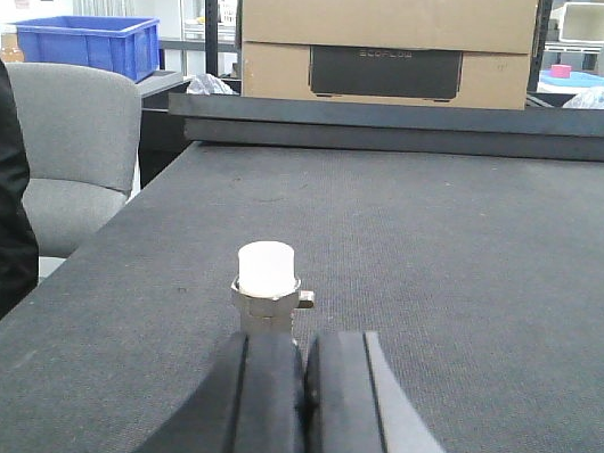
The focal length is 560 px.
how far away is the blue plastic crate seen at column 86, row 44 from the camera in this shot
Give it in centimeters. Close to 137.2 centimeters.
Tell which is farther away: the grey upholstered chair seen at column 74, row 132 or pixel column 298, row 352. I think the grey upholstered chair seen at column 74, row 132.
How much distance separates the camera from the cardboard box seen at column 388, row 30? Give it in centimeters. That's 90.7 centimeters.
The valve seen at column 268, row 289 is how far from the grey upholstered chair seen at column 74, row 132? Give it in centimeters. My estimate is 93.3 centimeters.
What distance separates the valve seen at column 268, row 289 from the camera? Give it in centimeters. Its depth is about 33.4 centimeters.
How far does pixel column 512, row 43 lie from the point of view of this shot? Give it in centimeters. That's 92.5 centimeters.
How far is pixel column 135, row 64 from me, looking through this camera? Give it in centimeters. The depth is 147.9 centimeters.
